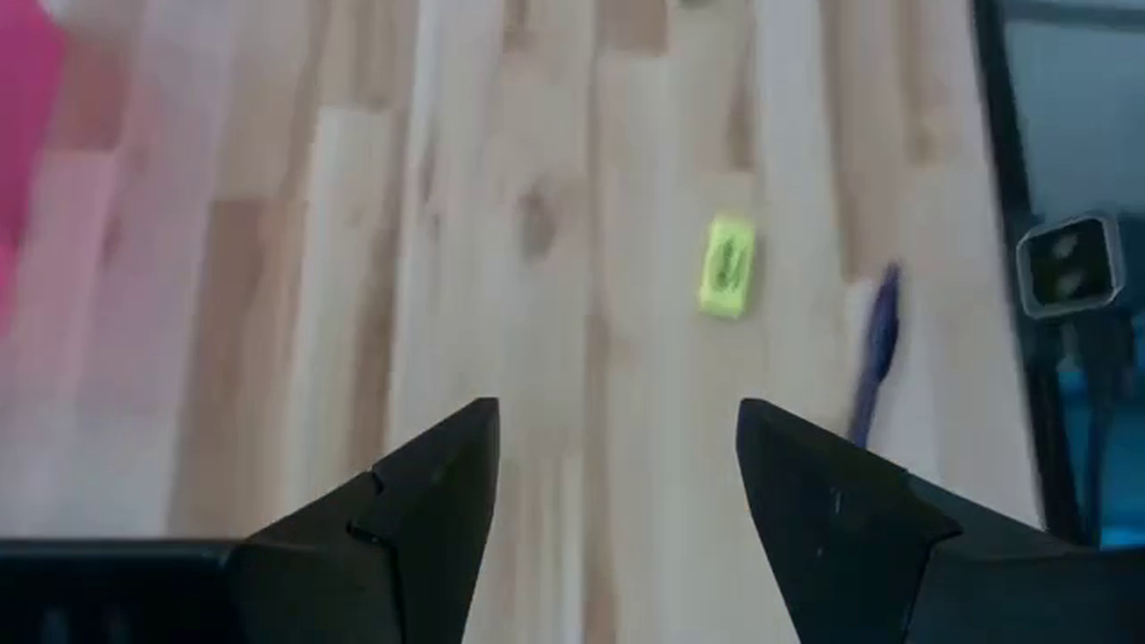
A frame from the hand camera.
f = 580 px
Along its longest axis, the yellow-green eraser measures 2.1 in.
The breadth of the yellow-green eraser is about 1.0 in.
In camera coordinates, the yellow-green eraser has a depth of 11.3 in.
